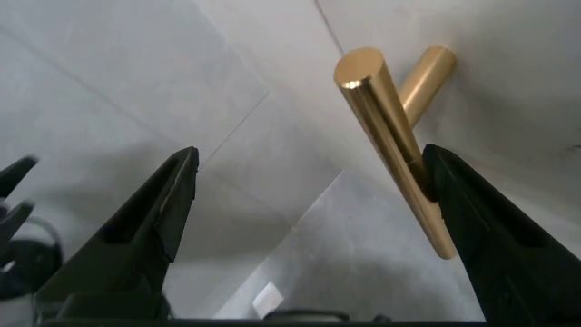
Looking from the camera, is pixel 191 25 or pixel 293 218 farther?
pixel 293 218

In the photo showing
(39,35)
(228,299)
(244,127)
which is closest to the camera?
(39,35)

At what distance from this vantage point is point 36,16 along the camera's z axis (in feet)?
1.591

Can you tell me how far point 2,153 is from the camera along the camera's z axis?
1.780ft

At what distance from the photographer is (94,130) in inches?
23.99

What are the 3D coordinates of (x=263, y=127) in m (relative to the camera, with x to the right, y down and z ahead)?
(-0.072, -0.098, 0.832)

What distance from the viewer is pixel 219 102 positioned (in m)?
0.730

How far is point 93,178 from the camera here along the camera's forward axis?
2.138 ft

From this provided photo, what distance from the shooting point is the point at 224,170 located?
832mm

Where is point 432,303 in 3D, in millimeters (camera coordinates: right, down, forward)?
(332, 328, 678)

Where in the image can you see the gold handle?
[392, 135]

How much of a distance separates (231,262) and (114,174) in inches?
20.04

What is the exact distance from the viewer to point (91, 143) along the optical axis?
617 millimetres

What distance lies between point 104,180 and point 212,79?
337mm

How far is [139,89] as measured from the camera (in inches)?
24.35

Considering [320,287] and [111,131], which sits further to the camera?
[320,287]

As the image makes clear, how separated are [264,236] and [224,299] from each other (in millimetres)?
292

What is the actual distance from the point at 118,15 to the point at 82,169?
326 millimetres
